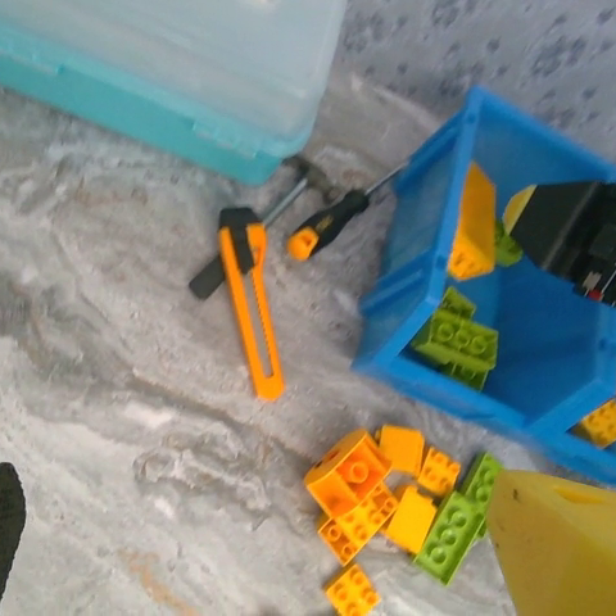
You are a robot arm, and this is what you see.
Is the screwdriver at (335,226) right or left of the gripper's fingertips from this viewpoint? right
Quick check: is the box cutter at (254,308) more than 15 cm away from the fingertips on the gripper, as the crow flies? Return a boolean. true
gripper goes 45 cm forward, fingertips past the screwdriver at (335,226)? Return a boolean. true
